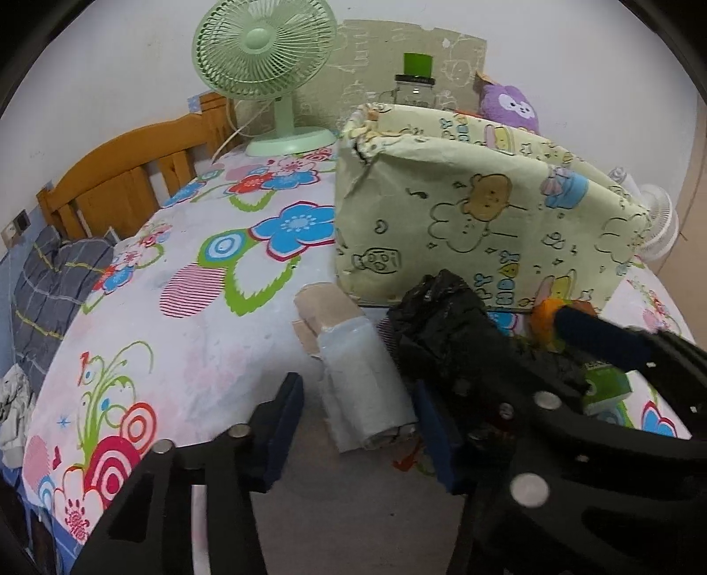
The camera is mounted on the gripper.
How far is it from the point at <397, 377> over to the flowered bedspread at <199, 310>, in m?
Approximately 0.133 m
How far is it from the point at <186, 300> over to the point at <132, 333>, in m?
Approximately 0.049 m
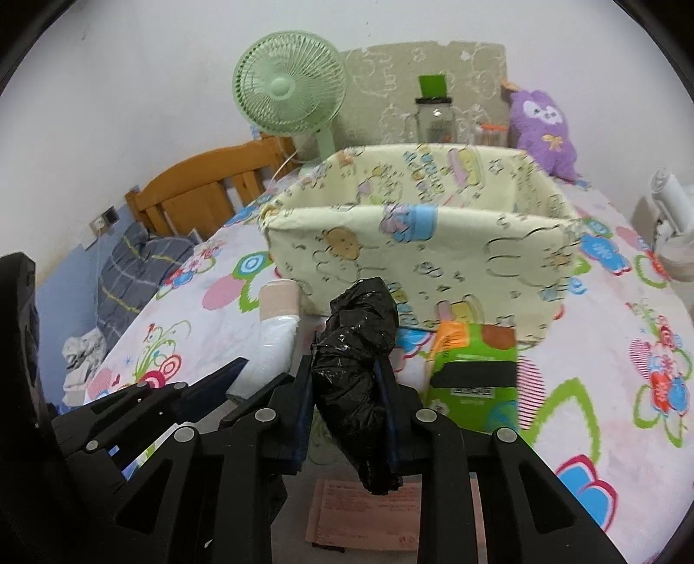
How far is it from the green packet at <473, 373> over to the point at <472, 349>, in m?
Approximately 0.017 m
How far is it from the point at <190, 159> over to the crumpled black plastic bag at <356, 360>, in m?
Approximately 0.925 m
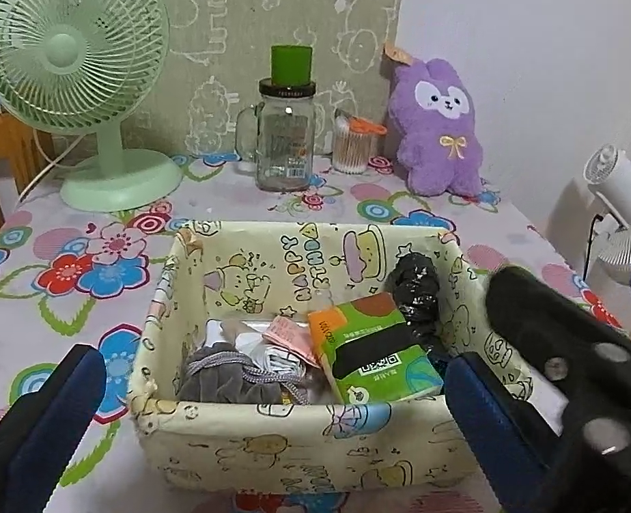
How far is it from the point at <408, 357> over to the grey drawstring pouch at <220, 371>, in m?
Approximately 0.101 m
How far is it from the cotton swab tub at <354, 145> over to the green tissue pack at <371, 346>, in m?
Approximately 0.420 m
